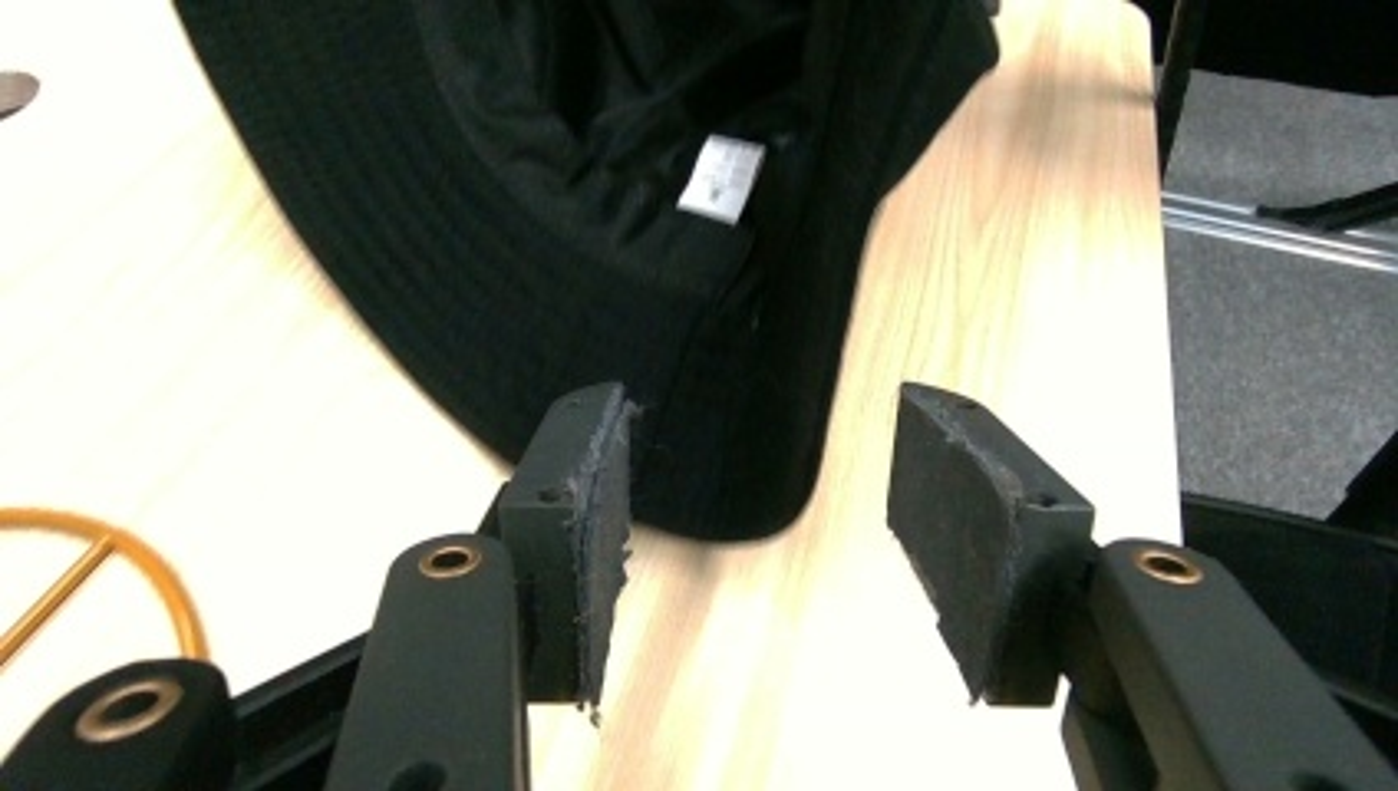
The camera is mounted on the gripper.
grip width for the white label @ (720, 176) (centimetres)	2.6
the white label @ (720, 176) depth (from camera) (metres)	0.275
